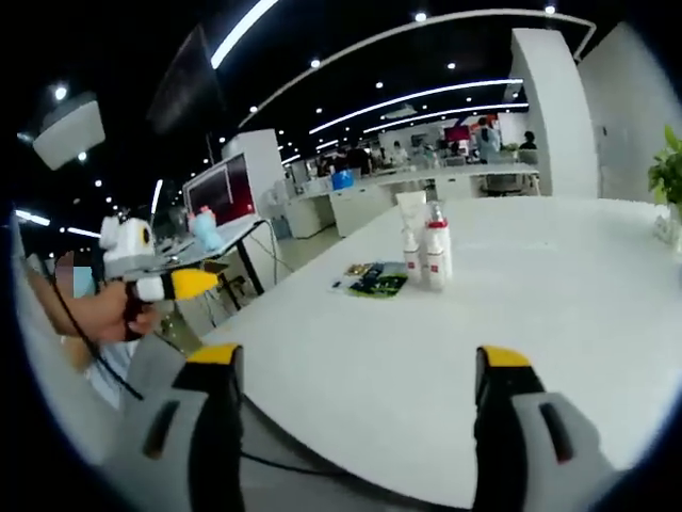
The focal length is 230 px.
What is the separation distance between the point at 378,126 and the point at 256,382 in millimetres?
5965

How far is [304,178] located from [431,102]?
12.485ft

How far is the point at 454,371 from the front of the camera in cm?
23.5

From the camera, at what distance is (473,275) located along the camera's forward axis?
1.379 ft

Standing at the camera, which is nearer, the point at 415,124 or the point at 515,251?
the point at 515,251

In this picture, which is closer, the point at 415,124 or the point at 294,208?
the point at 294,208

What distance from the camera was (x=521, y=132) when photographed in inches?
151.06

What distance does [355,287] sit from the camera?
1.642 feet

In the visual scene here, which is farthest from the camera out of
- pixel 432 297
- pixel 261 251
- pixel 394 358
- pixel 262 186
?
pixel 262 186

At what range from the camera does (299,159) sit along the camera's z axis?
5.162 meters

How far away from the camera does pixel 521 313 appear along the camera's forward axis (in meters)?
0.277

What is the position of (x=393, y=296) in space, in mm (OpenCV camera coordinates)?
(74, 92, 434)

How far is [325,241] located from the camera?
11.286 ft

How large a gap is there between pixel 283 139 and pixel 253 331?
222.51 inches

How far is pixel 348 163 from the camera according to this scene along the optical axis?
4753 mm

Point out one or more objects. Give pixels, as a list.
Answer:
- long white counter [554, 309]

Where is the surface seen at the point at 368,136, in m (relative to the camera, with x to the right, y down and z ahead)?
(0.307, -2.942, 5.260)

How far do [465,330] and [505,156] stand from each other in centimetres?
385.1
